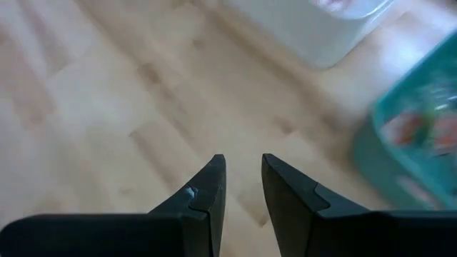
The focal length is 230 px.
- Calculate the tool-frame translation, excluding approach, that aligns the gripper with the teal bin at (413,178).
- Right 4.1 in and down 0.9 in.
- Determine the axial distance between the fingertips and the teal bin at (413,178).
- 1.0 in.
